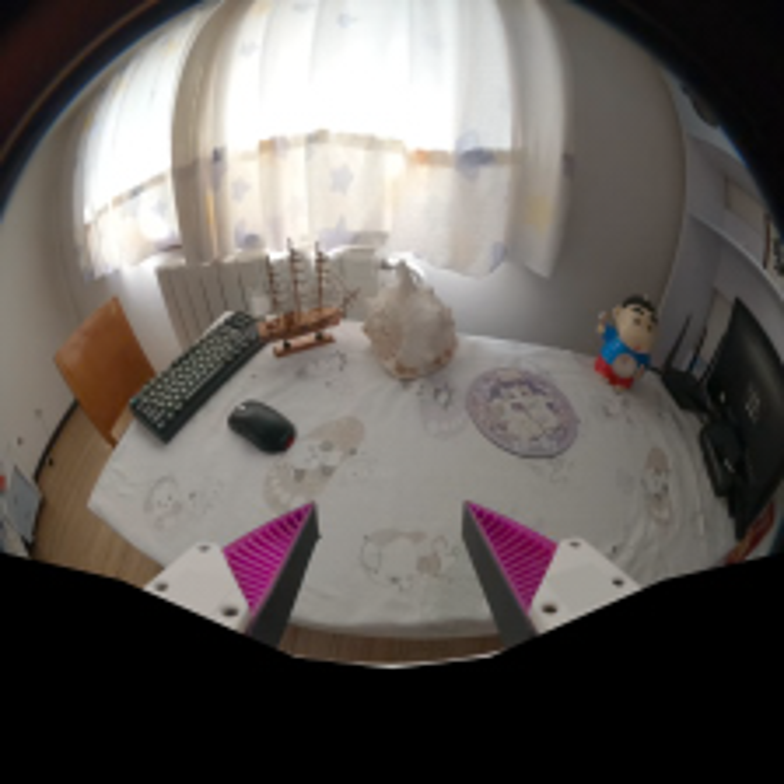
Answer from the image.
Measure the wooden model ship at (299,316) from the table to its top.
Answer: About 15.4 centimeters.
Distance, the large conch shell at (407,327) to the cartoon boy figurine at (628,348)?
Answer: About 49.9 centimeters.
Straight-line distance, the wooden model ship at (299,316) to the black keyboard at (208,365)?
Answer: About 20.9 centimeters.
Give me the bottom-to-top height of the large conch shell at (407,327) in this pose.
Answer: About 14.1 centimeters.
